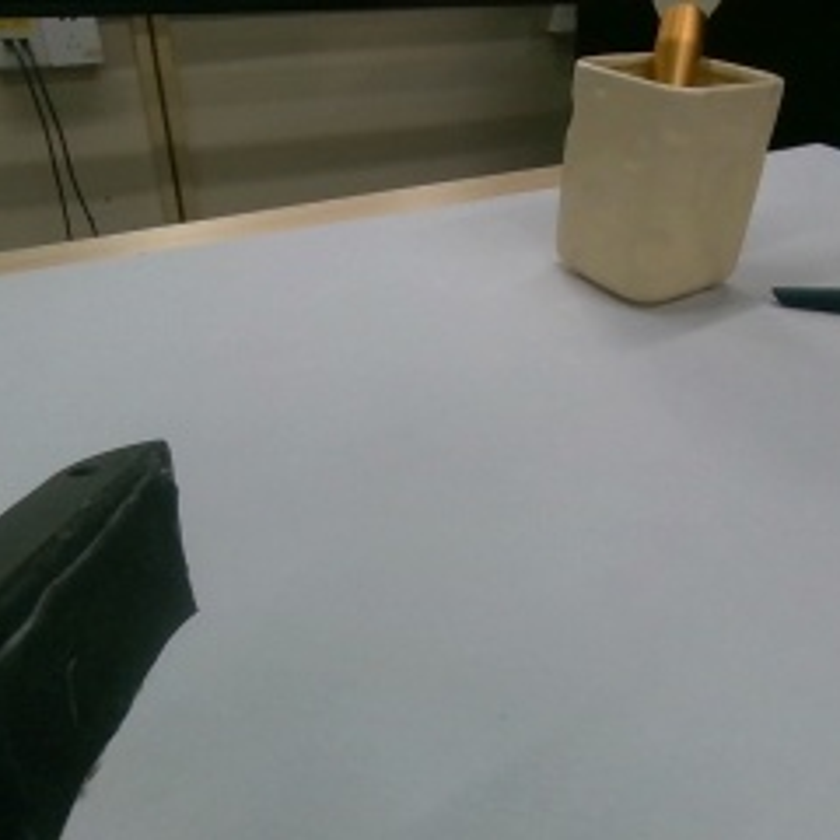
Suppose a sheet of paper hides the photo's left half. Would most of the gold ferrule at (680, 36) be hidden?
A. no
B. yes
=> A
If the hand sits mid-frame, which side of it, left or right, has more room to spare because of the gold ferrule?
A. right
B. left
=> B
